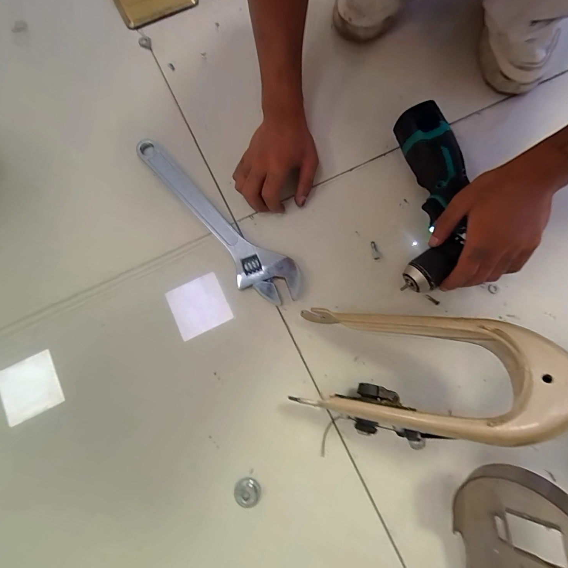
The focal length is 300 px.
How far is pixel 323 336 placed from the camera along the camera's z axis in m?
0.37

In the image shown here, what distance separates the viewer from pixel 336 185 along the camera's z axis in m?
0.41

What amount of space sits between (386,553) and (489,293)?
0.32 metres

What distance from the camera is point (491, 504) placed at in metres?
0.28

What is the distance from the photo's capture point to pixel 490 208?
1.002 ft

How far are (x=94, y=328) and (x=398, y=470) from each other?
39.0 centimetres

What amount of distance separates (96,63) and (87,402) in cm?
45.9

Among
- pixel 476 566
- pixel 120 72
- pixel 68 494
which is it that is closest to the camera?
pixel 476 566

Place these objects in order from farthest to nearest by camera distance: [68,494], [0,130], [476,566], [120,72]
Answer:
[120,72] > [0,130] > [68,494] > [476,566]

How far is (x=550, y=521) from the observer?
0.817 ft

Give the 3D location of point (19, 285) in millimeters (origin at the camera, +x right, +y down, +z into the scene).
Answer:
(-323, 2, 367)

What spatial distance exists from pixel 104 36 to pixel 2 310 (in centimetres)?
41.1

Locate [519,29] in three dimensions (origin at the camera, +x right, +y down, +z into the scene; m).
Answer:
(0.266, -0.287, 0.328)

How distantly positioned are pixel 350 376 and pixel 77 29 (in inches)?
22.47

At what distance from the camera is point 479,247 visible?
311 millimetres

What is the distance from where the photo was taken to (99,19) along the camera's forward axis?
1.397 ft

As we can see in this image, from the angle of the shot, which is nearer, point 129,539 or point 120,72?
point 129,539

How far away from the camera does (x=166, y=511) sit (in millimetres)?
361

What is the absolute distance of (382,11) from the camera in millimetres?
416

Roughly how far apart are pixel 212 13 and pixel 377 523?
0.72 metres

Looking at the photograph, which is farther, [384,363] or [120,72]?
[120,72]

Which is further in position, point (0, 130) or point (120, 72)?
point (120, 72)

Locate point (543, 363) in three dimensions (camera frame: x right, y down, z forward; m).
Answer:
(0.189, 0.058, 0.222)
